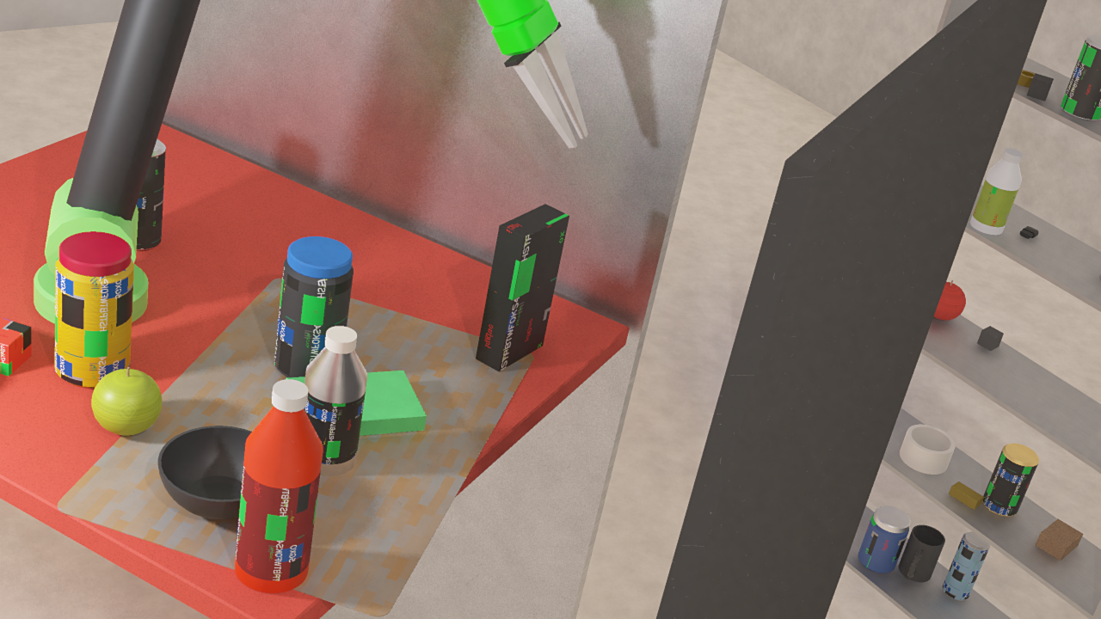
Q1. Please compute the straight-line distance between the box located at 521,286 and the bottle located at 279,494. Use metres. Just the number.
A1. 0.48

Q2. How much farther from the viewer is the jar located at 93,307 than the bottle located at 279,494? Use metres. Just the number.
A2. 0.22

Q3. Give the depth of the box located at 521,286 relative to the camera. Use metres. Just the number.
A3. 1.68

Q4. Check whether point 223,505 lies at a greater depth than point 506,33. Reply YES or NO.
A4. NO

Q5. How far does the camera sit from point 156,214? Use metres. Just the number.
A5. 1.80

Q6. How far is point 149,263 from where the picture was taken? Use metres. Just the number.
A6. 1.80

